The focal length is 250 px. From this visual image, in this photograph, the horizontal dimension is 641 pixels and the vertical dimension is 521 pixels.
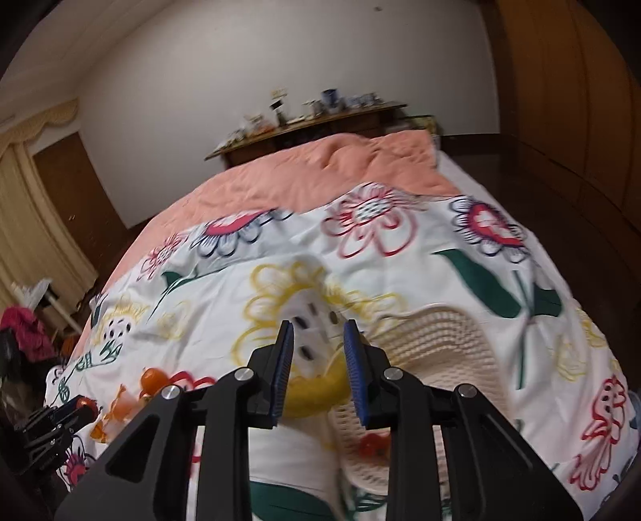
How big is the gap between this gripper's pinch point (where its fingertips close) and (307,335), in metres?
0.14

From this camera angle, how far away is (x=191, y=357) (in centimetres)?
24.9

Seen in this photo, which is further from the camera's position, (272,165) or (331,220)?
(272,165)

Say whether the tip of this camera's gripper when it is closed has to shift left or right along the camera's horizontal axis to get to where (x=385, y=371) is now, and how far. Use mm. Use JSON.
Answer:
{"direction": "right", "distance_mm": 23}

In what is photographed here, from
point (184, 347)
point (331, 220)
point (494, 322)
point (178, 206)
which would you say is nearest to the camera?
point (494, 322)

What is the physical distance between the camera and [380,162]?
0.77m

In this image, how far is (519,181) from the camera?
1608mm

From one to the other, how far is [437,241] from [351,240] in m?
0.14

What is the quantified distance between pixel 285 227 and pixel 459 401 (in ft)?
1.36

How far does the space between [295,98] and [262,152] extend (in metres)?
0.74

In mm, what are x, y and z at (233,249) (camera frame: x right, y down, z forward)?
(-152, -27, 422)

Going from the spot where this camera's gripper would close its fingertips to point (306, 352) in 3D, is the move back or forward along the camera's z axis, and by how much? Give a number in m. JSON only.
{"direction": "forward", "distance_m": 0.116}

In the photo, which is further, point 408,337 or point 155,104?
point 155,104

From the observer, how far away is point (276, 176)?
752 mm

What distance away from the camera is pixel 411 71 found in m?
1.92

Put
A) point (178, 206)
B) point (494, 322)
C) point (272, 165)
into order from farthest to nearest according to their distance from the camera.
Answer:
1. point (178, 206)
2. point (272, 165)
3. point (494, 322)

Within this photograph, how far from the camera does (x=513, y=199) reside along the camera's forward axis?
1.46m

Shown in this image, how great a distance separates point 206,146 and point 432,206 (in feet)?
9.44

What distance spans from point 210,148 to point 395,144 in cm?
238.0

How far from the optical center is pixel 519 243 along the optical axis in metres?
0.34

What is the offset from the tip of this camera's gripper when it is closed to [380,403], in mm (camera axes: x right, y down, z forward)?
(19, 9, -60)

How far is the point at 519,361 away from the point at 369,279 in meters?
0.24

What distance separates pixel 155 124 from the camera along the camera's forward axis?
2225 mm

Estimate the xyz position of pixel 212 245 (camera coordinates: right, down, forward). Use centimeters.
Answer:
(-20.0, -3.4, 43.4)

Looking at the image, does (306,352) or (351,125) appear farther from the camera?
(351,125)

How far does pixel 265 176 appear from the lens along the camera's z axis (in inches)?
30.96

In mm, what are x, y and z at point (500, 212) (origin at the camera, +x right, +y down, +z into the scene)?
(469, -133, 498)
